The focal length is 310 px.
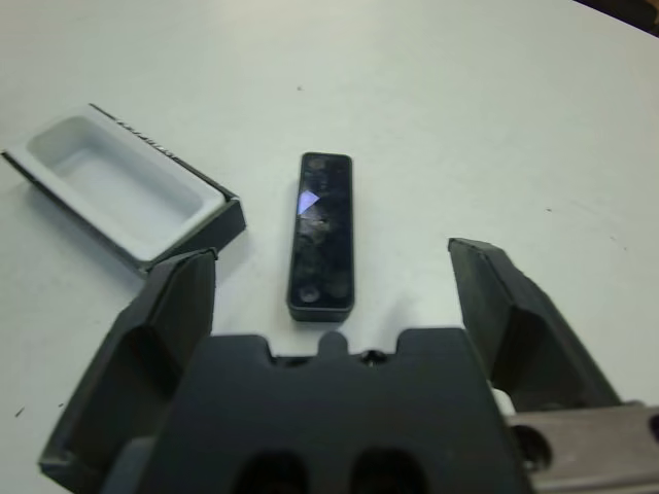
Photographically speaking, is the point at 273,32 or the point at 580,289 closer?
the point at 580,289

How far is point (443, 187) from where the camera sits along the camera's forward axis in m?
0.18

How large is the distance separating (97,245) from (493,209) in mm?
201

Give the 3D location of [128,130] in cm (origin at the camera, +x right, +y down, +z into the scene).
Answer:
(-10.1, -6.4, 14.5)

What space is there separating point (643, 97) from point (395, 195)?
289 millimetres

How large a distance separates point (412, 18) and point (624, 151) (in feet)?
0.74

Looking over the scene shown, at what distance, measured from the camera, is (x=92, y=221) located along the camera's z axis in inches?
4.71

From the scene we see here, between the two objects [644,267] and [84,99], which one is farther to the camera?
[84,99]

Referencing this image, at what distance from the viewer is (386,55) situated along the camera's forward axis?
0.26 m

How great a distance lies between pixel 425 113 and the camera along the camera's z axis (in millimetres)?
216

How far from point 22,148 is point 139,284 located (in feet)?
0.28

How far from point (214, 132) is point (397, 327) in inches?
6.09

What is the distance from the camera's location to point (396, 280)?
14.3cm

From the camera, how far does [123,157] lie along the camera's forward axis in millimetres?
150

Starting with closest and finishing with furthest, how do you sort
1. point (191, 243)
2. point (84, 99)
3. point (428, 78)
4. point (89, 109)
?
point (191, 243), point (89, 109), point (84, 99), point (428, 78)

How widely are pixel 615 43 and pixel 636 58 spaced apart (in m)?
0.03

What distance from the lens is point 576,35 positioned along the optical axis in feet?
1.06

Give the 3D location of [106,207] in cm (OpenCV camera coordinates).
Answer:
(-11.1, -2.7, 14.4)

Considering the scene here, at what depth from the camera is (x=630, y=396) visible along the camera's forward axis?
0.12 m

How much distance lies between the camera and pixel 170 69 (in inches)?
8.36

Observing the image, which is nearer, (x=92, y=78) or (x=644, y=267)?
(x=644, y=267)

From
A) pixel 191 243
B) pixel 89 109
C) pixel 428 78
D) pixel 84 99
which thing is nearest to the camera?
pixel 191 243

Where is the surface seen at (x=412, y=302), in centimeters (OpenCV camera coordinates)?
(3.3, 1.7, 13.8)
